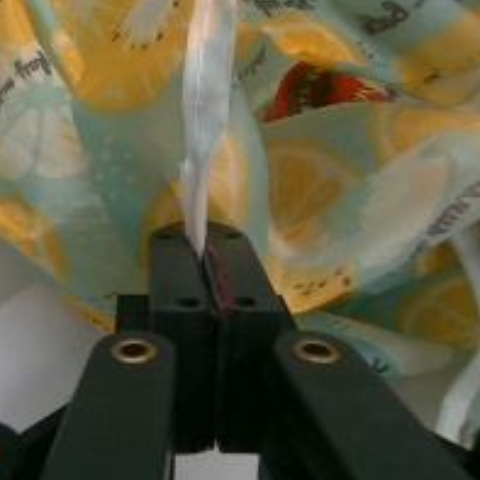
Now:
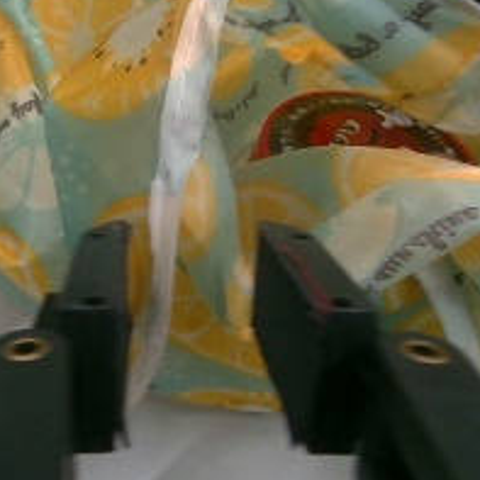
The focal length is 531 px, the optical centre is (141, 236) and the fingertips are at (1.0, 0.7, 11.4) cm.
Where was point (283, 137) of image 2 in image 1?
[302, 97]
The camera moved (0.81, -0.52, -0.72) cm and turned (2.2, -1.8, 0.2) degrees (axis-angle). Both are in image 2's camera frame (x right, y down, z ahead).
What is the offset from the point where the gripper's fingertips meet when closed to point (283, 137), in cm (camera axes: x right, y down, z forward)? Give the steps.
Same point in image 1: (302, 97)
Lens distortion: small
Without the rotation = (302, 97) rotated by (-2.2, 1.8, -0.2) degrees = (318, 117)
Parallax in x = 318 − 283 = 35 px
Pixels from centre = 318 − 141 = 177 px
Depth = (focal length × move right − pixels from centre × move ahead) ÷ parallax = (531 × 0.81 − 177 × (-0.72)) ÷ 35 = (430.11 − (-127.44)) ÷ 35 = 557.55 ÷ 35 = 15.9 cm
Right of the camera = (x − centre x) × depth ÷ focal length = (283 − 141) × 15.9 ÷ 531 = 4.3 cm
Down from the camera = (y − centre y) × depth ÷ focal length = (137 − 236) × 15.9 ÷ 531 = -3.0 cm
Offset = (right, down, depth) − fingertips = (4.3, -3.0, 15.9) − (1.0, 0.7, 11.4) = (3.3, -3.7, 4.5) cm
Between the fingers? no
